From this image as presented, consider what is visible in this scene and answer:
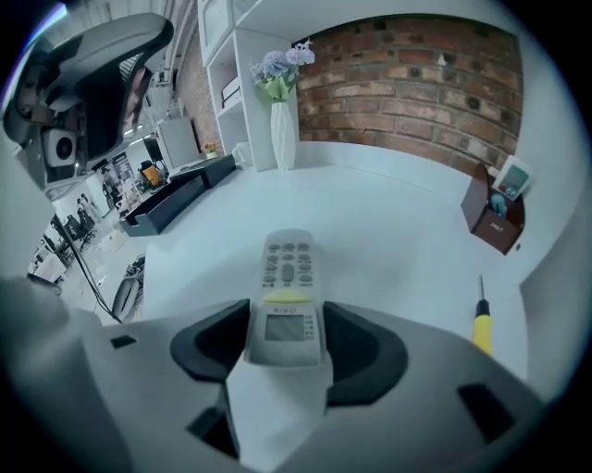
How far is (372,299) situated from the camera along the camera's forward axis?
112 millimetres

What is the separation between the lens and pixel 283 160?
16.61 inches

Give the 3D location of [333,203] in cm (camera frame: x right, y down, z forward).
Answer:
(8.5, -5.9, 24.8)

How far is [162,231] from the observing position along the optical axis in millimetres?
237

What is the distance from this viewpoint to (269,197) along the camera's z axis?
0.29m

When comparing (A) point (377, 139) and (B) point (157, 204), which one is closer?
(B) point (157, 204)

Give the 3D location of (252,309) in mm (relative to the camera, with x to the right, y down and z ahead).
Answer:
(-24, 53, 91)

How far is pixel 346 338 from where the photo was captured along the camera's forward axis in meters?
0.06

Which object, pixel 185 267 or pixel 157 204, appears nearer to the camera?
pixel 185 267

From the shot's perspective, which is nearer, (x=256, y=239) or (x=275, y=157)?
(x=256, y=239)

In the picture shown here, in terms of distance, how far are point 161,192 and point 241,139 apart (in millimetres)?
462

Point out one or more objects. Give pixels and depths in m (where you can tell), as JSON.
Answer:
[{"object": "brown holder", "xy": [495, 217]}, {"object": "black tray", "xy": [171, 208], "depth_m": 0.259}]

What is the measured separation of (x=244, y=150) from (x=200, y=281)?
1.582 ft

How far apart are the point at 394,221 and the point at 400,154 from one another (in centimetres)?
26.5

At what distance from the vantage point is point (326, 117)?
44.9 centimetres

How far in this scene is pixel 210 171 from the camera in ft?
1.23

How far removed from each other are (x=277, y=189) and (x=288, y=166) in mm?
169

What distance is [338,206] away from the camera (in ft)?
0.79
